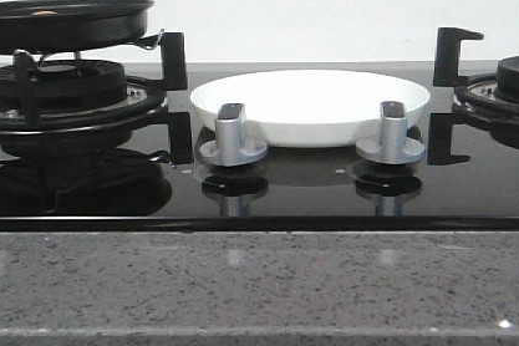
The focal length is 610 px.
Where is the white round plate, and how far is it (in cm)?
(276, 98), 55.6 cm
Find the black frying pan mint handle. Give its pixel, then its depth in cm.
(23, 25), 44.0 cm
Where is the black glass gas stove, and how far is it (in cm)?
(136, 144), 83.5 cm
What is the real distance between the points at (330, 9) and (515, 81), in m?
0.341
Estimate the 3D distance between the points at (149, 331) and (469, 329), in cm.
12.2
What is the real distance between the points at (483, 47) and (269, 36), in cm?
27.3
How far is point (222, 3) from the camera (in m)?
0.764
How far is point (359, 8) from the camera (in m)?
0.761
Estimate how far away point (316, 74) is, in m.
0.556
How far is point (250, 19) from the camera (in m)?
0.770
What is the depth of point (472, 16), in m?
0.765
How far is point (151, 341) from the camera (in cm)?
23.3
